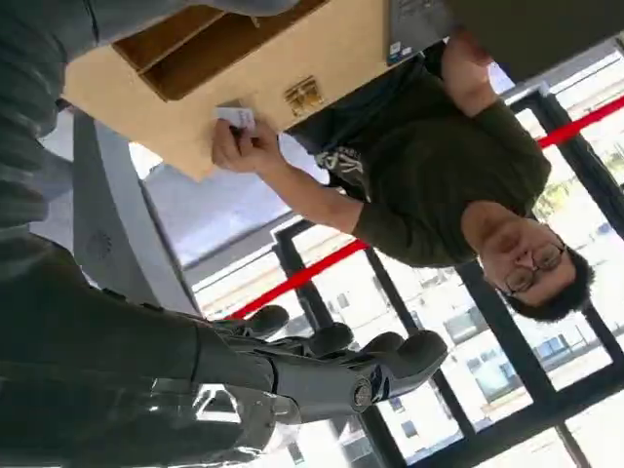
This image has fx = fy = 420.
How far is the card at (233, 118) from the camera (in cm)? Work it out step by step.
Real span ≈ 5.3 cm
Opposite edges: (220, 118), (254, 118)
Span in pixels = 254 - 220 = 34 px
Distance from the camera = focal length · real span / span in pixels = 420 · 5.3 / 34 = 65.5 cm
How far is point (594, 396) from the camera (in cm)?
305.6
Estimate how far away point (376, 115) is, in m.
1.072
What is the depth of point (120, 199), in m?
1.447
